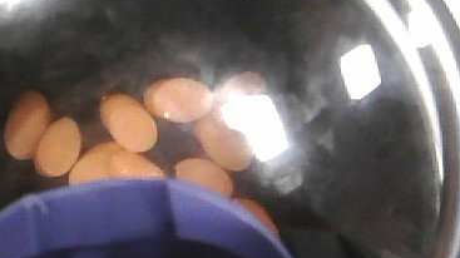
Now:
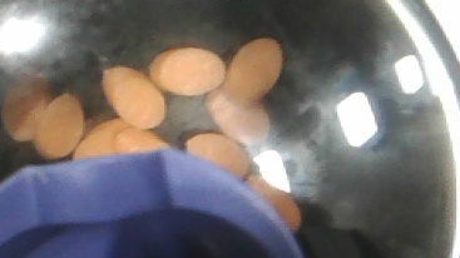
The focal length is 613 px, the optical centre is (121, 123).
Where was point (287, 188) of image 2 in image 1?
hidden
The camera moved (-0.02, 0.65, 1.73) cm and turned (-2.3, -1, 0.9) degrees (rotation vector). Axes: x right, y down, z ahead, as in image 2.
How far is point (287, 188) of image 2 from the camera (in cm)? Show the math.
Match in image 1: hidden, so can't triangulate
Depth ≈ 21.8 cm
